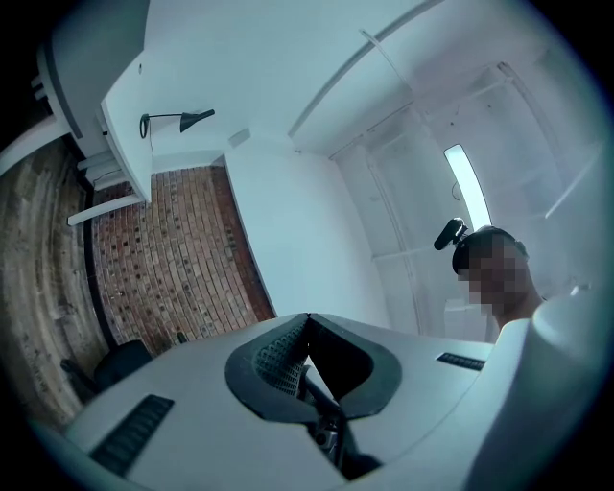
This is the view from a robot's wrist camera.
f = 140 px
How much distance separates the camera from the surface at 422,235 (m)?
Answer:
about 1.51 m
How far is the surface at 334,237 from the surface at 395,315 (m)?
Answer:
about 1.61 m
Please report the distance between the lens and the surface at 426,168. I need it in m.
Answer:
about 1.28 m
What distance separates the surface at 236,135 from the camera (m)?
Answer:
about 1.07 m
What depth would a depth sensor at the camera report for the surface at 395,315 (m)?
Answer:
about 1.89 m
How far does the surface at 398,238 lie from the point of view of this shot (m)?
Answer:
about 1.68 m
Depth estimate for the surface at 319,170, please. I need it in m.
Answer:
about 1.78 m
Find the distance between the surface at 426,168 and the surface at 422,235. I need it in m.
Answer:
about 0.81 m
